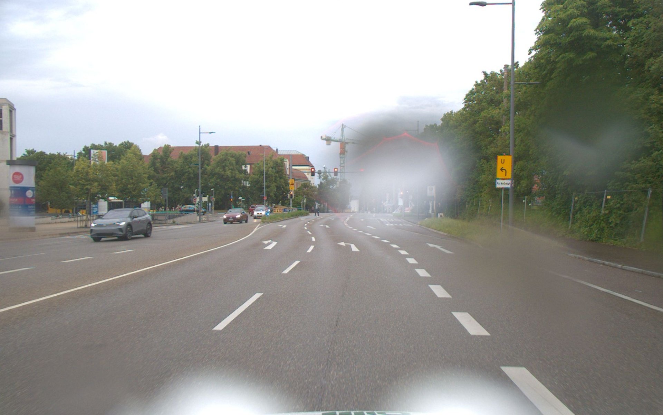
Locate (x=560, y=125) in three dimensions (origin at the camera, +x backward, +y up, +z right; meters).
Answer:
(-26.16, 3.52, 10.48)

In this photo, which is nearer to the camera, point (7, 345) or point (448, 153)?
point (7, 345)

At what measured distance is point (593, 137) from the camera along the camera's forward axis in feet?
75.0

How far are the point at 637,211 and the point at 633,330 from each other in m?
14.1

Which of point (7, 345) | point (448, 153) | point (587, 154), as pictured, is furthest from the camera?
point (448, 153)

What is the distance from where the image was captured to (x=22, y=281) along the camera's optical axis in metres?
11.5

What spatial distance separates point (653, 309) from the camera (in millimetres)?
9086

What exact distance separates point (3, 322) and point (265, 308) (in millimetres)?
3532

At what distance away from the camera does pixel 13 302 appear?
8.88 metres

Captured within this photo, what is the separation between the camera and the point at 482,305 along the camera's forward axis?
925 centimetres

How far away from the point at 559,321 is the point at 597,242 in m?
16.5

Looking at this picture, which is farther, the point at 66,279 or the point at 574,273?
the point at 574,273

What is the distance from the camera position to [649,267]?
1388 cm

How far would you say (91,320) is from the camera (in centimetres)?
750

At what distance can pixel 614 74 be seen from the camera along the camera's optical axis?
75.9 feet

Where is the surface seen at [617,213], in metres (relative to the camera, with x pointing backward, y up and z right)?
(-23.84, -0.39, 12.01)

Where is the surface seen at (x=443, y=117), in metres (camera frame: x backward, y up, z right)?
(-75.43, 11.14, 14.38)

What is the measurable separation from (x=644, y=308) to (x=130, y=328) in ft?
26.0

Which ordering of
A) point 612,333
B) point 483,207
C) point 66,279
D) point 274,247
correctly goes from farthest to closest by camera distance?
1. point 483,207
2. point 274,247
3. point 66,279
4. point 612,333

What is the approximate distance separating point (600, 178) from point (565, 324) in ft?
61.6

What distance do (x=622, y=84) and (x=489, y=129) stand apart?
2464cm

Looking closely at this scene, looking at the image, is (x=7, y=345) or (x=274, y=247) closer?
(x=7, y=345)

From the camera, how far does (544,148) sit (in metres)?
26.7
